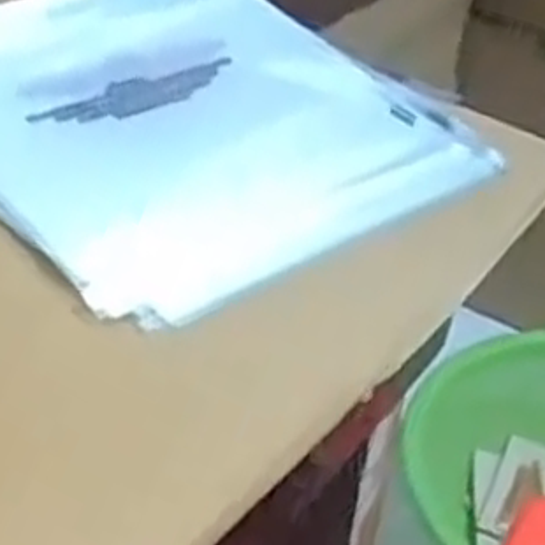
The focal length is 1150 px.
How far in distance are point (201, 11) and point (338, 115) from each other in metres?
0.104

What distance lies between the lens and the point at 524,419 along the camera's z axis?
1.560 metres

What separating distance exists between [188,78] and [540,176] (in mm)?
178

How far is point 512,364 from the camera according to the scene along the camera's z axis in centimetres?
154.0

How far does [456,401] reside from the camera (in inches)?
60.08

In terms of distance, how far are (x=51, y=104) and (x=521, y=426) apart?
1136 millimetres

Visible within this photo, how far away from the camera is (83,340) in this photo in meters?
0.445

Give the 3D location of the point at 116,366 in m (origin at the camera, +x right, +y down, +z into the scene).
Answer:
(-0.061, 0.037, 0.443)

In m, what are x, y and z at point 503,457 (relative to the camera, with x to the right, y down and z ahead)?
(0.305, 0.247, 1.547)

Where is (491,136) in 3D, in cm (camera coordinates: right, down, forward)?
(10.7, -6.7, 58.2)

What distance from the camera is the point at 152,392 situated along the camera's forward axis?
444 millimetres

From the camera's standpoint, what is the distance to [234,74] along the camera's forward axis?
0.585 metres

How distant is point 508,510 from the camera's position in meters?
1.534

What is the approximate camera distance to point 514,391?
1.549m

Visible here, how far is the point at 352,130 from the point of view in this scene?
0.581 meters
